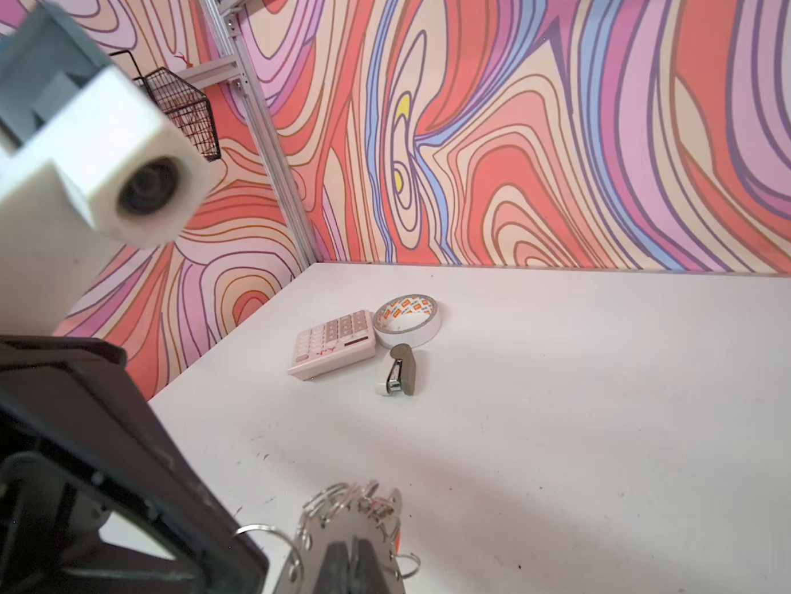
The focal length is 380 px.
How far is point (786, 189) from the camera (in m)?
0.386
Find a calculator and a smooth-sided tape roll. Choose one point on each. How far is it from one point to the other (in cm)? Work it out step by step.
Calculator: at (337, 342), depth ≈ 52.7 cm
Smooth-sided tape roll: at (406, 319), depth ≈ 53.0 cm
Gap across the image ≈ 9.9 cm
Depth gap = 53.0 - 52.7 = 0.3 cm
Straight-line distance = sqrt(gap across the image^2 + depth gap^2) = sqrt(9.9^2 + 0.3^2) = 9.9 cm
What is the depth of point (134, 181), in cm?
10.4
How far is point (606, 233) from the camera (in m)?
0.505
